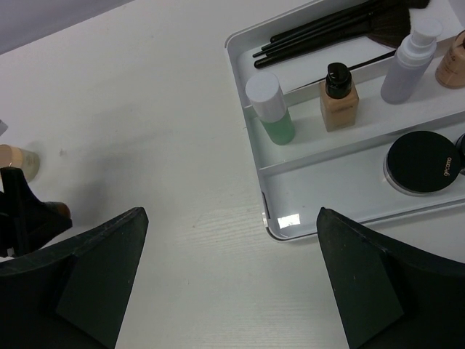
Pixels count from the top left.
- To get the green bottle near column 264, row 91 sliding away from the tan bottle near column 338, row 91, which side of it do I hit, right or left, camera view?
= right
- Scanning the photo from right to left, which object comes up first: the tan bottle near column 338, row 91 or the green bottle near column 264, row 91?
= the tan bottle
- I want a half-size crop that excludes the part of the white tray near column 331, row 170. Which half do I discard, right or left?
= right
